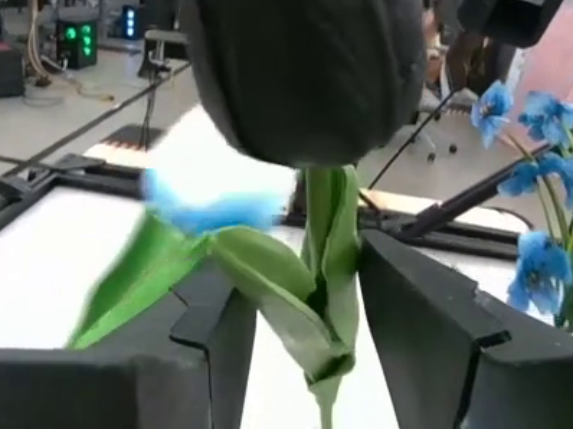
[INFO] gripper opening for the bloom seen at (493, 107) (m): 0.025
